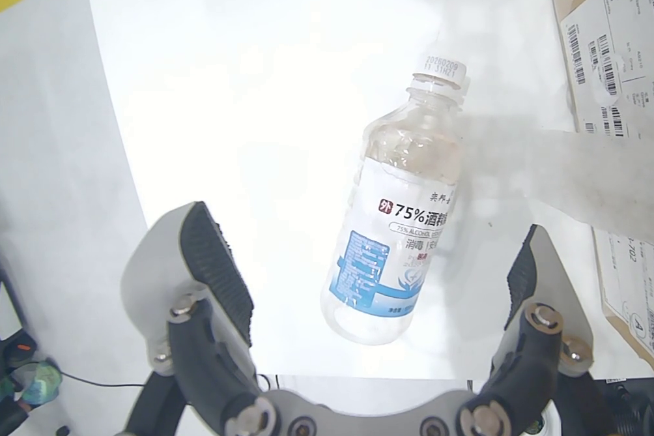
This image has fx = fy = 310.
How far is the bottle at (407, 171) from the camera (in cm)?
18.1
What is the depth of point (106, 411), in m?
1.321
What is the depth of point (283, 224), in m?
0.257
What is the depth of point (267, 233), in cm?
26.1
